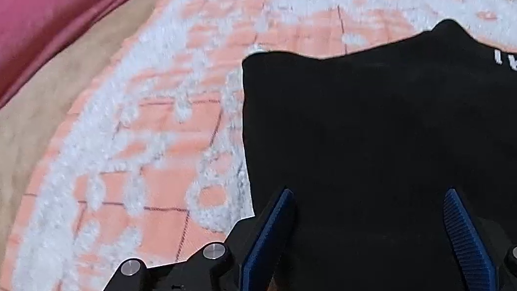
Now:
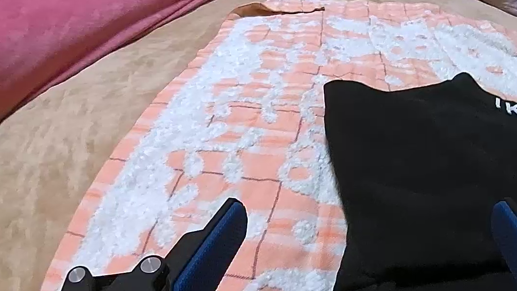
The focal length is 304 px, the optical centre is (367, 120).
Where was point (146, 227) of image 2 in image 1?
[56, 281]
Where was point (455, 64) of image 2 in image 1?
[436, 11]
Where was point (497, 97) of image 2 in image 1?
[495, 49]
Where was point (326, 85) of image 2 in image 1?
[245, 61]
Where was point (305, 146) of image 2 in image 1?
[222, 151]
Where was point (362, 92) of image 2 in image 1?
[290, 65]
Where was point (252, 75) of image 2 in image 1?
[173, 60]
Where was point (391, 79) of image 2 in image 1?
[351, 37]
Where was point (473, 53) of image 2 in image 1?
out of view
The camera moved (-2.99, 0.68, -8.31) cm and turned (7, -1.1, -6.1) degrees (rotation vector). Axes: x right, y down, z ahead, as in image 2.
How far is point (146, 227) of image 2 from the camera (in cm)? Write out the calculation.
In image 1: (56, 281)
Lens distortion: too large to triangulate
Depth ≈ 15.2 cm
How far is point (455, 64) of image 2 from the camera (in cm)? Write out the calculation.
In image 1: (436, 11)
Lens distortion: too large to triangulate
Depth ≈ 40.0 cm
